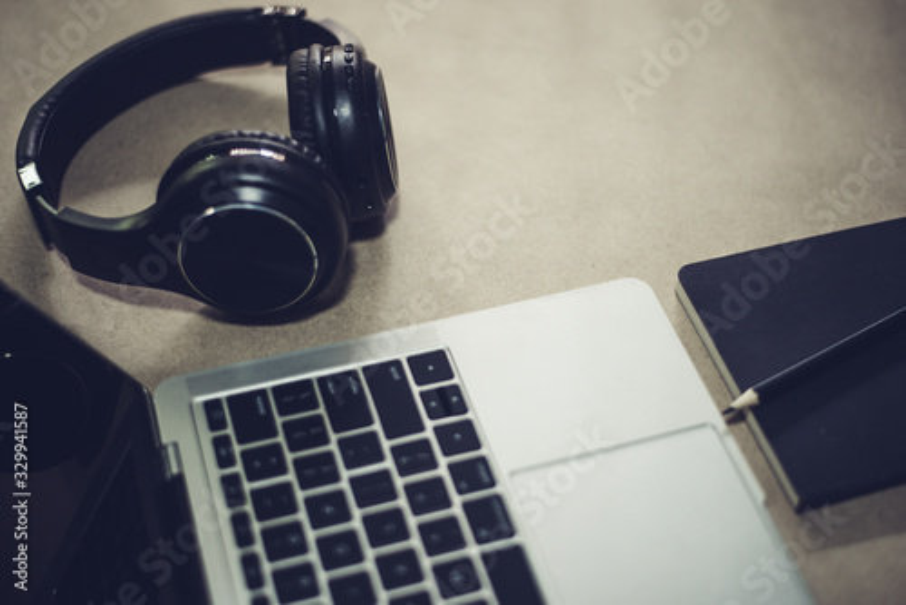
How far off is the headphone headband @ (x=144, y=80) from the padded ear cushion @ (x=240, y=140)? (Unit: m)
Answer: 0.133
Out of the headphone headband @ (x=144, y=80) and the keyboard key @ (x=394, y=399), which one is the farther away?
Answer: headphone headband
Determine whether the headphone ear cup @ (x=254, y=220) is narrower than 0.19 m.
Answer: yes
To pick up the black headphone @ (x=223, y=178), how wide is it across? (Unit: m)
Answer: 0.159
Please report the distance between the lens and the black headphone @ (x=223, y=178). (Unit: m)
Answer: 0.483
